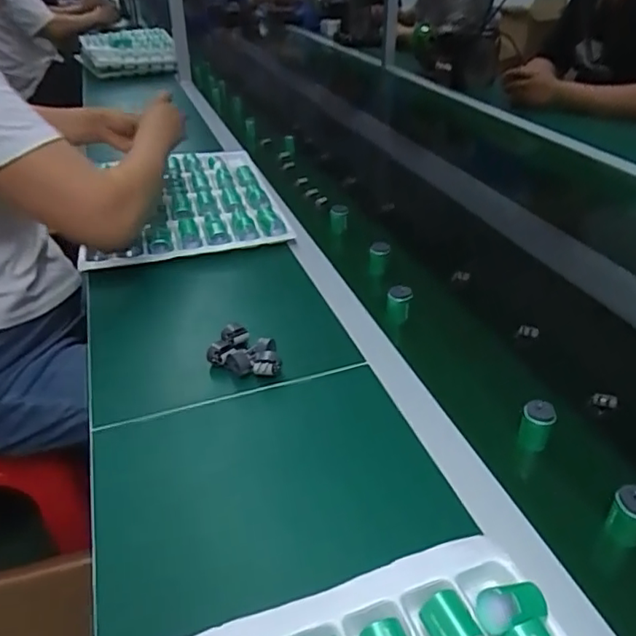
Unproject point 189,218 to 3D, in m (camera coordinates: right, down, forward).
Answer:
(-0.211, -0.164, 0.942)

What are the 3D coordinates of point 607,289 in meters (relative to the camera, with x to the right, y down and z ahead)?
(0.553, -0.055, 1.089)

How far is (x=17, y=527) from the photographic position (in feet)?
4.148

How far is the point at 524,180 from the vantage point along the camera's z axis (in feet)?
5.612

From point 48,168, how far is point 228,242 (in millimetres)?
257

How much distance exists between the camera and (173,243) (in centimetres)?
85.5

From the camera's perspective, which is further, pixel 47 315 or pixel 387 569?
pixel 47 315

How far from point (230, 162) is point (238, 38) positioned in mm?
1844

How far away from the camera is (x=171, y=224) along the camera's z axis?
2.944 feet

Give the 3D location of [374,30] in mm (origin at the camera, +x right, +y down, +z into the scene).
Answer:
(207, -1063, 2105)

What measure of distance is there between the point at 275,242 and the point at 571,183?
1128mm

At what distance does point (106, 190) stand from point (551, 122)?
1.129m

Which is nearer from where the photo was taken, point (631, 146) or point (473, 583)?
point (473, 583)

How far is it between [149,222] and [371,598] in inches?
27.49

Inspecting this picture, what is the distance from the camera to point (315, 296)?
0.791m

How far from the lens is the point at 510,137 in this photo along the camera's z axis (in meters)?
1.525

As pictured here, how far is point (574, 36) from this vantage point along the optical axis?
1.429 metres

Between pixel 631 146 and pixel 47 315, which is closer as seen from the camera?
pixel 47 315

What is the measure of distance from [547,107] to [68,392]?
1.226 meters

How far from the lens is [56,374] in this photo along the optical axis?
867mm

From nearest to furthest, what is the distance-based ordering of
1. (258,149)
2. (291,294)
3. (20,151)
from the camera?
(20,151) → (291,294) → (258,149)

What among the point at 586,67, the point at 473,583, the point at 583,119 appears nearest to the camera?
the point at 473,583

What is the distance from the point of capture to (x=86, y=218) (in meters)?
0.731
